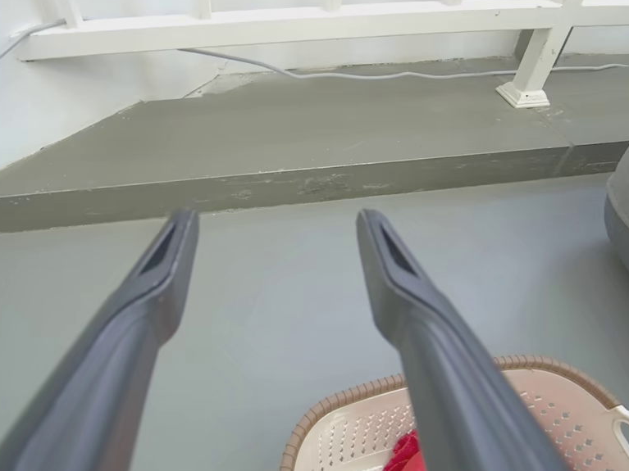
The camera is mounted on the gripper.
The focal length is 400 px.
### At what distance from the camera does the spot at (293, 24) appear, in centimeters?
Roughly 57.2cm from the viewpoint.

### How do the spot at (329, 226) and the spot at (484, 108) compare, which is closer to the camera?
the spot at (329, 226)

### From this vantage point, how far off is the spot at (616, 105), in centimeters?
I'd say 81.3cm.

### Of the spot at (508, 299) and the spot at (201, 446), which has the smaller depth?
The spot at (201, 446) is in front.

